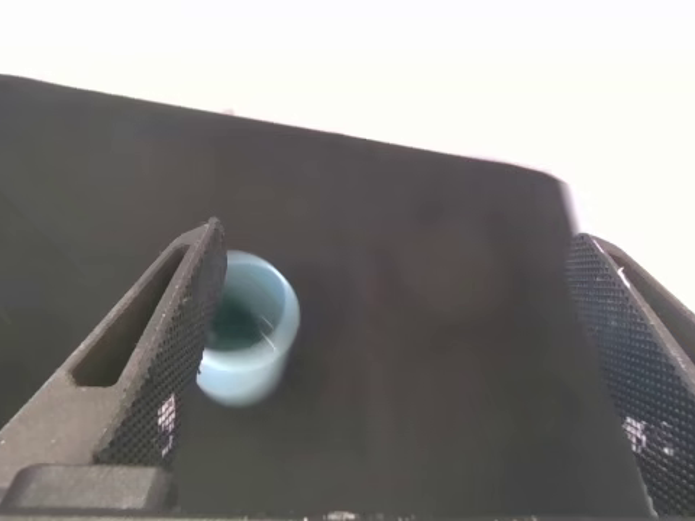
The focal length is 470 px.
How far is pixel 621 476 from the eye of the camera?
1.254 feet

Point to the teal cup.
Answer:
(248,332)

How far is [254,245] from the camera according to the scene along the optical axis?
1.458 feet

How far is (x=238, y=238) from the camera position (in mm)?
445

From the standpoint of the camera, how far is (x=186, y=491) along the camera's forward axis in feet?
1.041

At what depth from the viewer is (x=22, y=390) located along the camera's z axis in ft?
1.090
